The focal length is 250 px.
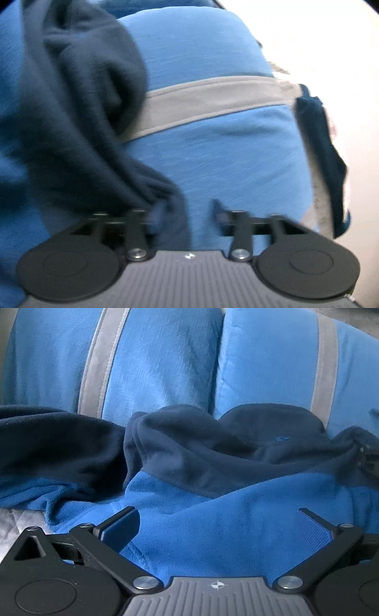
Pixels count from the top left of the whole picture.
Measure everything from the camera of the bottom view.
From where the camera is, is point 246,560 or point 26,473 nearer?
point 246,560

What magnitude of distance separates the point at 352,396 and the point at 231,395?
232 mm

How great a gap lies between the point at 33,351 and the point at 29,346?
0.047 ft

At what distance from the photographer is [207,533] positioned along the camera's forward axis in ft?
0.686

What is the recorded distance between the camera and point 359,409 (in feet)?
1.217

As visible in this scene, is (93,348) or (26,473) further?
(93,348)

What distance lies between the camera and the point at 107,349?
1.091 feet

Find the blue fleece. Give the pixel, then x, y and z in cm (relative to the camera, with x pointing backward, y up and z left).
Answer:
[234, 524], at (-21.9, -5.9, -4.1)

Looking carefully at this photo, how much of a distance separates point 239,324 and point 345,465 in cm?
29.8

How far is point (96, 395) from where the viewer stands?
0.348 metres

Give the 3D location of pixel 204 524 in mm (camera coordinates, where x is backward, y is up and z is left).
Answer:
(-213, -56, -12)

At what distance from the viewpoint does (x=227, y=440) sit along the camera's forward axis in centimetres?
33.9

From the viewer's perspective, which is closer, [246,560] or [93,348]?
[246,560]

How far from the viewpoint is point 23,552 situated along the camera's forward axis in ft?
0.241

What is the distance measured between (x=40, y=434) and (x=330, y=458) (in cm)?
41.1

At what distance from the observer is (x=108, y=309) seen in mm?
320

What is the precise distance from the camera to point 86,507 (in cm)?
25.5

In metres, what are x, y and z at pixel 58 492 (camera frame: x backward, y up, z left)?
(-0.255, -0.036, 0.154)
